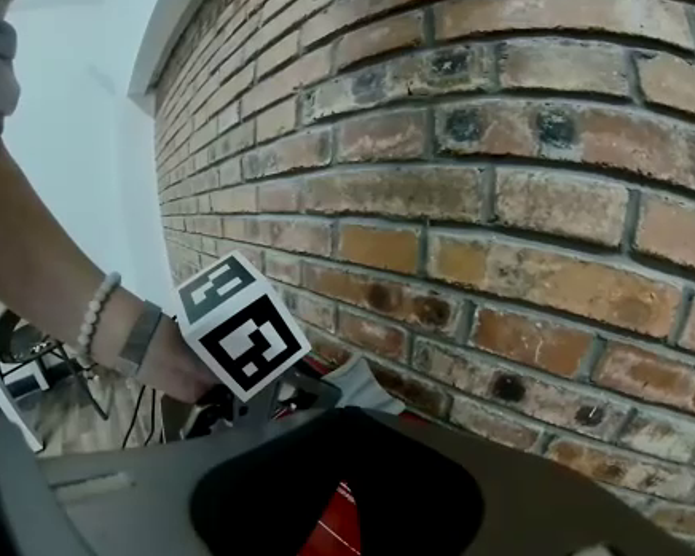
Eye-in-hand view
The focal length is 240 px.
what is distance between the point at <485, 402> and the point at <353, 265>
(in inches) approx. 8.9in
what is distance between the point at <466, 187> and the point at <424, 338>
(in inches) approx. 6.4in
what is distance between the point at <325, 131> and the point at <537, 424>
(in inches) approx. 16.5in
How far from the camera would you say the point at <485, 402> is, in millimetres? approx. 224mm
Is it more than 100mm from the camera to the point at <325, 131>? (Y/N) Y
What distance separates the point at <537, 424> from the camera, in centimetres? approx. 18.7cm
